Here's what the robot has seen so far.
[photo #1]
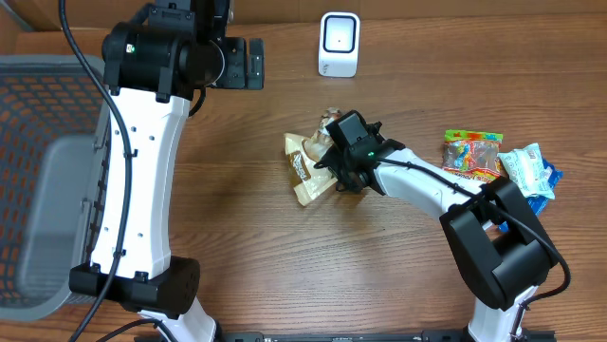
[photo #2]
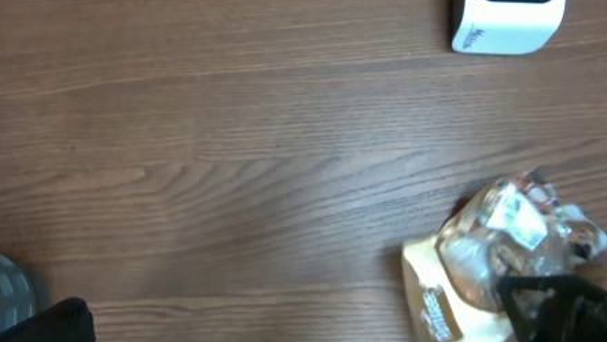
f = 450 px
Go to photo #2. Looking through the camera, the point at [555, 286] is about 30.3 centimetres away.
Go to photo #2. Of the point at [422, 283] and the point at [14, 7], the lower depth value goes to the point at [422, 283].
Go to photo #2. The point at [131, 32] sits 45.5 centimetres from the camera.
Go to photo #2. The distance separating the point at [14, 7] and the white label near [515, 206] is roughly 51.7 centimetres.
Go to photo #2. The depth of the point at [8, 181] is 43.8 centimetres.
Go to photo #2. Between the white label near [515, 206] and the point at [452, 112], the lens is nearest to the white label near [515, 206].
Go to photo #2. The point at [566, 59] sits 43.4 centimetres from the camera.
